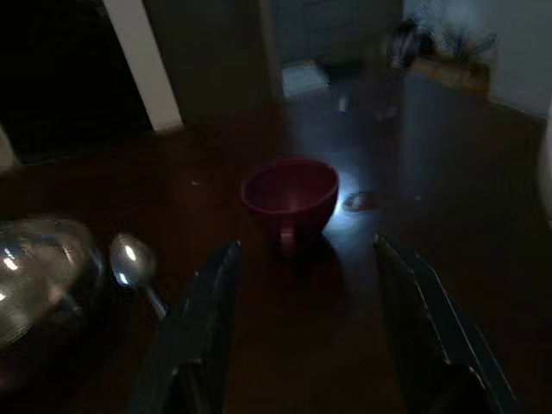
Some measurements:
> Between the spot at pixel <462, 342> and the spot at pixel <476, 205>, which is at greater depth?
The spot at pixel <476, 205>
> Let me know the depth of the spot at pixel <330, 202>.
32.9 centimeters
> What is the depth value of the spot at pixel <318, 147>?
52.9 centimeters
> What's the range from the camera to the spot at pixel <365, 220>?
37.9 centimeters
